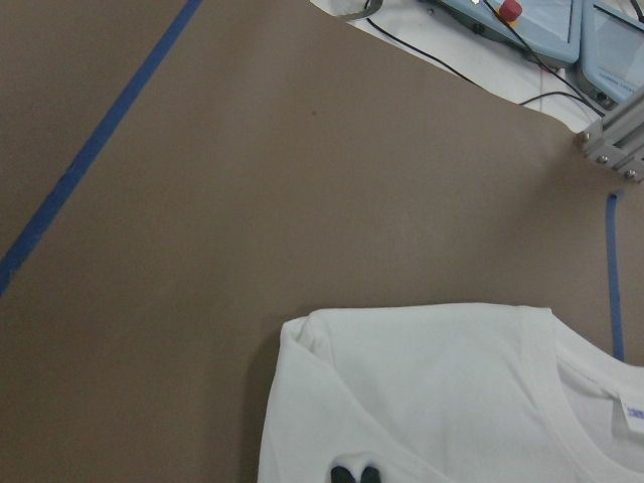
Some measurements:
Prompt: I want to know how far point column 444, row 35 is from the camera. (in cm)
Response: 63.9 cm.

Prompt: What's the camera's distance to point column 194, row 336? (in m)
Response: The camera is 0.259 m from point column 194, row 336.

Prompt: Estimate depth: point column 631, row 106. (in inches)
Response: 15.7 in.

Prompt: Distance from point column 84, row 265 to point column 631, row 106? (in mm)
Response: Roughly 440 mm in a straight line.

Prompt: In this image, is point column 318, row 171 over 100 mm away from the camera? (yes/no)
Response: Yes.

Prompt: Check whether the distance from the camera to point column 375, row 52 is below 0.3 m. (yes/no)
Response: No.

